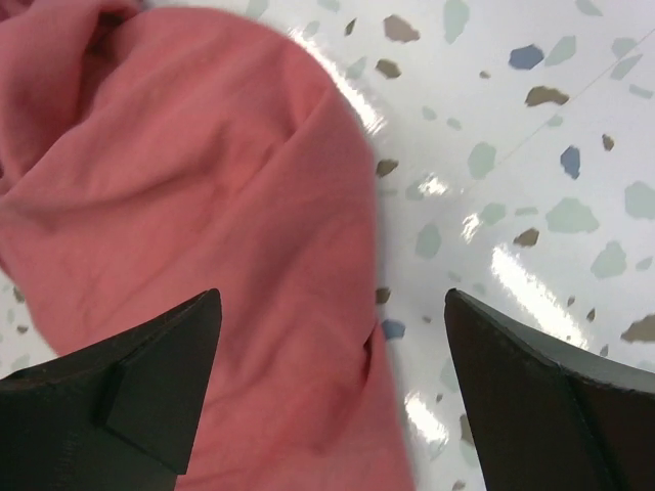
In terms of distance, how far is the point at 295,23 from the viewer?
0.225 metres

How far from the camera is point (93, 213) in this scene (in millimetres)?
214

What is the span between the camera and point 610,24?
0.622ft

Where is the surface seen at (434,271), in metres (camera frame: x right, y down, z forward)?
(0.054, 0.011, 0.219)

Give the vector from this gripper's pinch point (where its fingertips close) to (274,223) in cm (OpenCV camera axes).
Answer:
(-2.8, -3.2, 4.8)

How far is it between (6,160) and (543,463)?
26.2 cm

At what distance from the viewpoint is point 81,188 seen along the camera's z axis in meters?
0.206

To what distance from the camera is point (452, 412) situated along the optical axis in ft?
0.735

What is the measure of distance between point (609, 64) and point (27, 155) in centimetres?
29.6

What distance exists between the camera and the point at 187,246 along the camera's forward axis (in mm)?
213

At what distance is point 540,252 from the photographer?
0.206m

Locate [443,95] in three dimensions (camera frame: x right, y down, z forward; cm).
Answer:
(5.7, -8.2, 21.0)

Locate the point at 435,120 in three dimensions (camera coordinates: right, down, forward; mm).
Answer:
(53, -70, 212)

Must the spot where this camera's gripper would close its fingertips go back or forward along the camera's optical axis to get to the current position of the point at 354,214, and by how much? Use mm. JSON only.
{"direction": "forward", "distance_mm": 62}

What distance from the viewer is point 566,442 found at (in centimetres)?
7.2

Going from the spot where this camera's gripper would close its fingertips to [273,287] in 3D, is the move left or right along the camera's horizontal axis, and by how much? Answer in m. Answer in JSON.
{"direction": "left", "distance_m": 0.031}

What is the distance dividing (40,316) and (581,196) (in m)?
0.309

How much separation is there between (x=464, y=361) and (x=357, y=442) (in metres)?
0.117

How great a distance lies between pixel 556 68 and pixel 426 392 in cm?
18.2

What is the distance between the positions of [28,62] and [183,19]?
0.268ft

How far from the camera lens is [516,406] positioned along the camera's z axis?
0.300 feet

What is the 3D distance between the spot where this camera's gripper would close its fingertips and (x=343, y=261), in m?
0.065

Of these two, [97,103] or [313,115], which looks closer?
[313,115]
